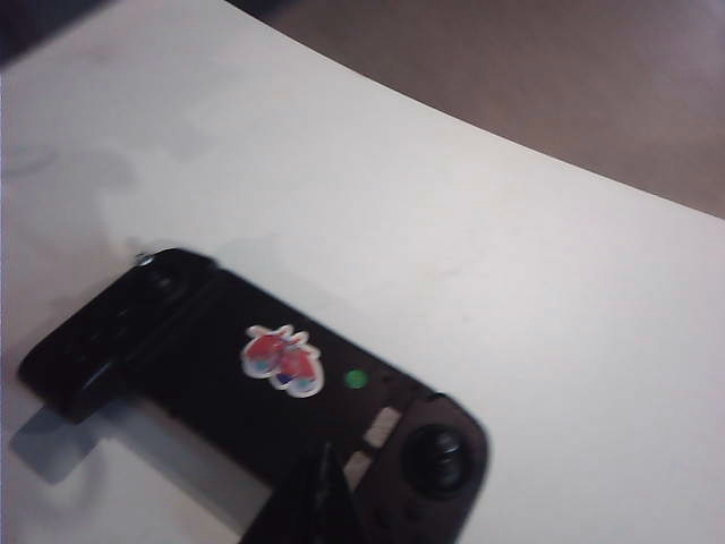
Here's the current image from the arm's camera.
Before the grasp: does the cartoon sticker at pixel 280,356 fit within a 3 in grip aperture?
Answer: yes
